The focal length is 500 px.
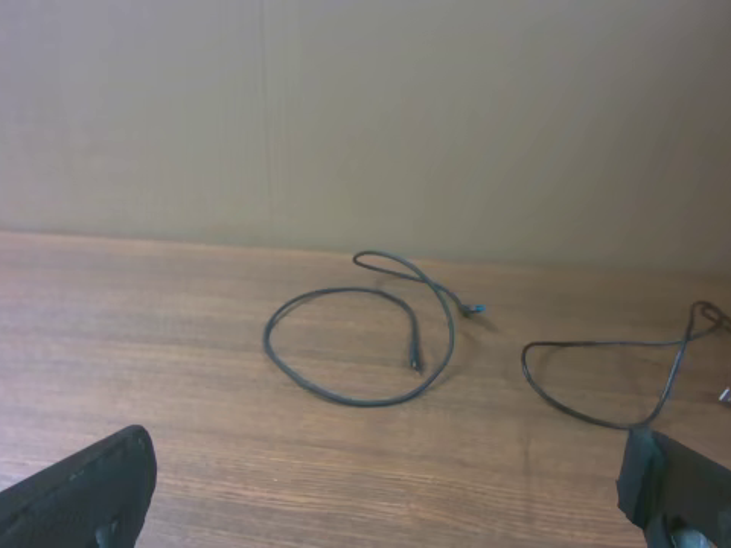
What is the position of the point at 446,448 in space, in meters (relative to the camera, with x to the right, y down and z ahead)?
(0.057, 0.122, 0.342)

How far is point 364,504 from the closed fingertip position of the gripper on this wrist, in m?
0.234

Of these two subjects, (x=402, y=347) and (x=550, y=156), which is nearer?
(x=402, y=347)

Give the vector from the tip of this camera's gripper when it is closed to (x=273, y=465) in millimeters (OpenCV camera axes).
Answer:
(-66, 92, 236)

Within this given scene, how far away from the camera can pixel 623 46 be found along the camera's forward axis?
0.505 m

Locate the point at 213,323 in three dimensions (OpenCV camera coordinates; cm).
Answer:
(-14.6, 4.8, 48.9)

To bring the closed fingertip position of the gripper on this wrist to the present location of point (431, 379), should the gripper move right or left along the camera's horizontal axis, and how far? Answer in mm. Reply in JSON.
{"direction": "right", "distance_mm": 50}

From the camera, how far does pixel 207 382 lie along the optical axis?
1.342 ft

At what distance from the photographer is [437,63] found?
541 mm

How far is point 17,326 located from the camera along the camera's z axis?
0.488 m

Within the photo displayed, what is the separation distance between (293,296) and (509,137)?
30.7 cm

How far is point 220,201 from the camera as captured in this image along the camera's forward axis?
0.656 m

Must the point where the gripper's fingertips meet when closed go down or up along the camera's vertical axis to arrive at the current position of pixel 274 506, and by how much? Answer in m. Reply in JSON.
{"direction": "down", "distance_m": 0.106}

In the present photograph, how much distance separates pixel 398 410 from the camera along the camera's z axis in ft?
1.235

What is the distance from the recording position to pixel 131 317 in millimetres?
501

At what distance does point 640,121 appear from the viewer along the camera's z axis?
0.535 metres

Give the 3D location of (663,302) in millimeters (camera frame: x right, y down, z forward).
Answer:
(332, 32, 530)

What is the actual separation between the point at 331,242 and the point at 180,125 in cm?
23.4

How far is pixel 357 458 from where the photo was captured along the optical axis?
0.335 meters

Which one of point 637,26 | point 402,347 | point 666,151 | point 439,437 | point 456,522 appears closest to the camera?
point 456,522

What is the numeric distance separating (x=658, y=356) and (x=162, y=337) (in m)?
0.458

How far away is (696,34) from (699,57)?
0.077 feet

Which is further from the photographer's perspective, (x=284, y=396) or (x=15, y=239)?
(x=15, y=239)

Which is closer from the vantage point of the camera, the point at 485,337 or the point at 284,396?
the point at 284,396

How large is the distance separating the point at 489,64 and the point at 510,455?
0.409 meters

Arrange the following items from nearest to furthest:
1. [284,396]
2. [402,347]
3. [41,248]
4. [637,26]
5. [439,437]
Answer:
[439,437] < [284,396] < [402,347] < [637,26] < [41,248]

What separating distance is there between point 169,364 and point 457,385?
9.61 inches
